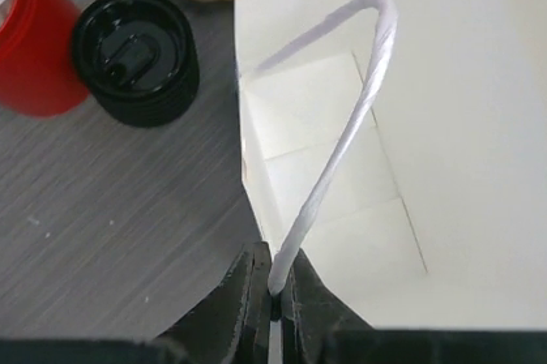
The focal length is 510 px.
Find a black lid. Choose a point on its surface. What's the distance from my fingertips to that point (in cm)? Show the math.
Where the fingertips would meet: at (272, 249), depth ≈ 14.9 cm
Black lid: at (133, 52), depth ≈ 39.2 cm
Forward = object depth - fingertip depth = 39.2 - 14.9 = 24.3 cm
Right of the fingertips ≈ -11.2 cm
Down from the fingertips ≈ -12.1 cm
Straight-line distance = √(forward² + right² + down²) = √(24.3² + (-11.2)² + (-12.1)²) = 29.4 cm
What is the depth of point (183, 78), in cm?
38.8
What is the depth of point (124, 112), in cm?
40.7
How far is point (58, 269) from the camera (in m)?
0.439
